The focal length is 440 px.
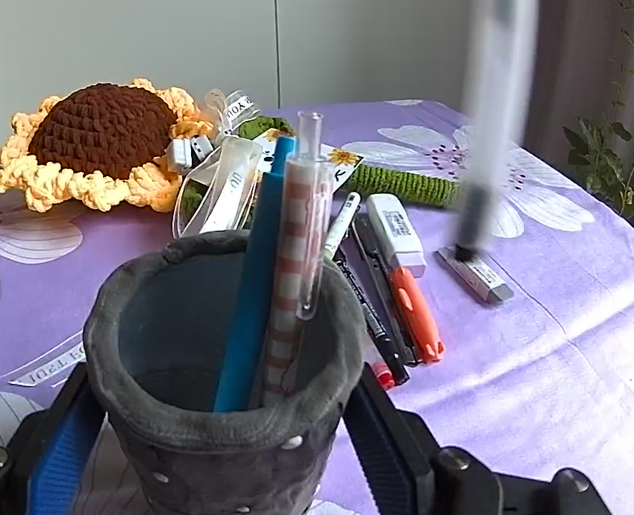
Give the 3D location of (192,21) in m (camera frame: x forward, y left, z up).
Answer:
(0.596, 0.179, 0.372)

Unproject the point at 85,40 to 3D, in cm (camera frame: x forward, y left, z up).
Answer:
(53.6, 33.3, 33.3)

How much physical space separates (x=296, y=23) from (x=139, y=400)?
0.726 m

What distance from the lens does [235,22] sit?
0.627 meters

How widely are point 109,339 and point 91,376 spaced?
0.011 m

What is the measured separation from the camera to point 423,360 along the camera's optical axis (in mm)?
223

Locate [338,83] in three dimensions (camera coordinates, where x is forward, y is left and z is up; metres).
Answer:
(0.769, -0.050, 0.319)

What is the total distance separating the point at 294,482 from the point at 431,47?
888 mm

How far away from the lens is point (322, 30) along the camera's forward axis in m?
0.696

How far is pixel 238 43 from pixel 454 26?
46.3 cm

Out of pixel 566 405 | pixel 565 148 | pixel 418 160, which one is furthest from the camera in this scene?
pixel 565 148

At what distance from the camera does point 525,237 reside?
0.330 metres

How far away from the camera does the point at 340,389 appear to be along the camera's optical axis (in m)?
0.091

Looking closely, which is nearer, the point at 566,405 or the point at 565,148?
the point at 566,405

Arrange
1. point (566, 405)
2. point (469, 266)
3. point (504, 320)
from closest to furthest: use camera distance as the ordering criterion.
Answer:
point (566, 405)
point (504, 320)
point (469, 266)

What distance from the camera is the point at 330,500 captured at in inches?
6.29

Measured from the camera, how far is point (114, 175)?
0.300m

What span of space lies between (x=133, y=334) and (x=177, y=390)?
0.111 ft

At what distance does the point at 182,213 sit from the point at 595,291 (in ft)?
0.994

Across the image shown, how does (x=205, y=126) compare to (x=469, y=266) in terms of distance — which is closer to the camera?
(x=469, y=266)

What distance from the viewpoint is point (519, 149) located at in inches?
18.92

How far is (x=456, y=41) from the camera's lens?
0.821 m
